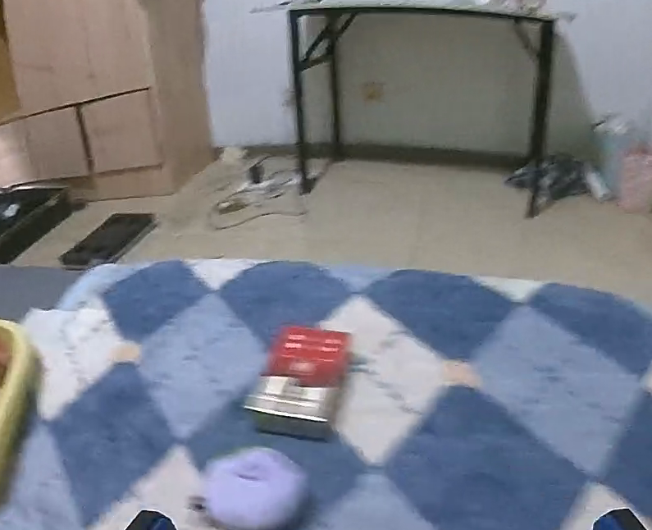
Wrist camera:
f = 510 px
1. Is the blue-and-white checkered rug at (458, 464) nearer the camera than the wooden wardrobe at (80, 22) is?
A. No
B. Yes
B. Yes
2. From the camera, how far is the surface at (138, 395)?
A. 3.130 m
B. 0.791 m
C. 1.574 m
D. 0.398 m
D. 0.398 m
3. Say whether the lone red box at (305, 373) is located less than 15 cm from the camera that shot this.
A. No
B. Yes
A. No
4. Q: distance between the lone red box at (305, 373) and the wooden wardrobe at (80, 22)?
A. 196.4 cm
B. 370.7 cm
A. 196.4 cm
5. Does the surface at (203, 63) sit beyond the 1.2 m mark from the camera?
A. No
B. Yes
B. Yes
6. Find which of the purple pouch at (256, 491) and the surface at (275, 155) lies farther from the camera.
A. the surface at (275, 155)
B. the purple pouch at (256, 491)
A. the surface at (275, 155)
